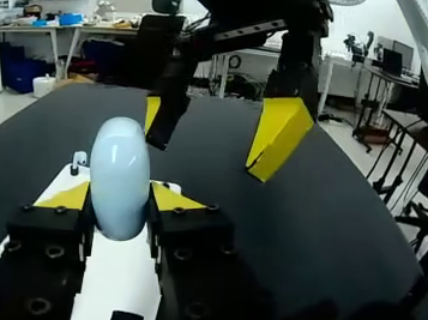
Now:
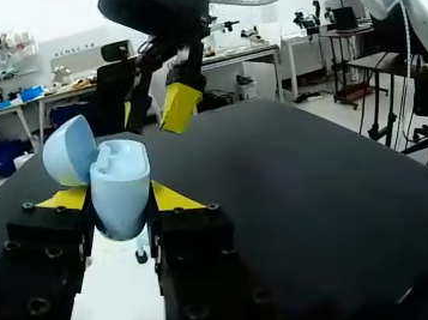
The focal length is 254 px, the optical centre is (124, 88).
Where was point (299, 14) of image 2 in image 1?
[351, 37]
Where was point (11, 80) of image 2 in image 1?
[53, 1]
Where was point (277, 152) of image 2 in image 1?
[300, 173]
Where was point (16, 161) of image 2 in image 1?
[35, 81]
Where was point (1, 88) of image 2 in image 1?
[41, 6]
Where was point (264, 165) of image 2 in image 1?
[285, 181]
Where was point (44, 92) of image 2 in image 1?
[83, 22]
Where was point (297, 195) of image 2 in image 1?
[306, 226]
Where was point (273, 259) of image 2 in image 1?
[268, 281]
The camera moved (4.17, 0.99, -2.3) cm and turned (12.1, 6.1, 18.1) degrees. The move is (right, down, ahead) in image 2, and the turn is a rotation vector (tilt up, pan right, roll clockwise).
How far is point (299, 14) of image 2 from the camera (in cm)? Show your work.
Match in image 1: (351, 37)
Lens distortion: too large to triangulate
Depth by eye: about 235.2 cm
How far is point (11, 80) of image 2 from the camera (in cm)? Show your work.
Match in image 1: (53, 1)
Lens distortion: too large to triangulate
Depth by eye: about 324.7 cm
